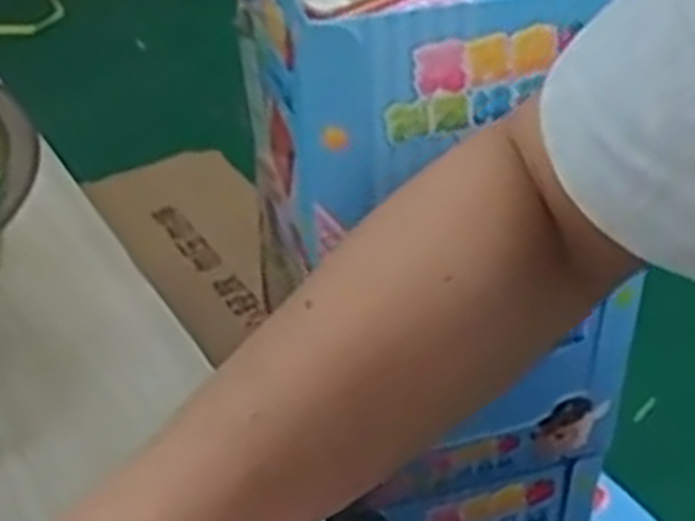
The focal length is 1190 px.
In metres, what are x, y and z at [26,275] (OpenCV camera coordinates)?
(-0.143, 0.007, 0.527)

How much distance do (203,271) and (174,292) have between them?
3.5 centimetres

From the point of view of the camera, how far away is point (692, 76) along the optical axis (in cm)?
30.2

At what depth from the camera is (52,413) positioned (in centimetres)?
47.2

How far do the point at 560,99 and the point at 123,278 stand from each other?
0.862 ft

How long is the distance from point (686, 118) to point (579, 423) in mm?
322

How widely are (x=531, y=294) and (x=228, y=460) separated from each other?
0.12m

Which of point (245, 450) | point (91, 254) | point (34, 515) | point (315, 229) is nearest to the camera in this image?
point (245, 450)

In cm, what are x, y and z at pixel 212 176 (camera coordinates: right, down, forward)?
(-13.8, -8.4, 121.0)

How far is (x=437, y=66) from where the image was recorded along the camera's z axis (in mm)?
461

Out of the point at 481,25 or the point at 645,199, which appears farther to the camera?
the point at 481,25

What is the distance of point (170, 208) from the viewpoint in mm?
1187

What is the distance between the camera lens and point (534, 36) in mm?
467

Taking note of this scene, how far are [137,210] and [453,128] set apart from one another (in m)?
0.75

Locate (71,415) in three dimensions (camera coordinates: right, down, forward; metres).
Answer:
(-0.111, 0.062, 0.472)

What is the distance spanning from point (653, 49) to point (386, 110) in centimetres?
16.6

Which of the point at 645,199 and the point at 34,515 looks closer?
the point at 645,199

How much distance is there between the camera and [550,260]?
0.39 meters

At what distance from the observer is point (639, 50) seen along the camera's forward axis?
317 millimetres

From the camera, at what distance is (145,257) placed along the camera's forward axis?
115.4 centimetres

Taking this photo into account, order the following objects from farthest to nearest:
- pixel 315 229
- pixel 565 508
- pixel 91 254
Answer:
pixel 565 508, pixel 91 254, pixel 315 229

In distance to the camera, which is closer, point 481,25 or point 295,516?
point 295,516

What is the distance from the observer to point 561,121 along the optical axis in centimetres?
34.4
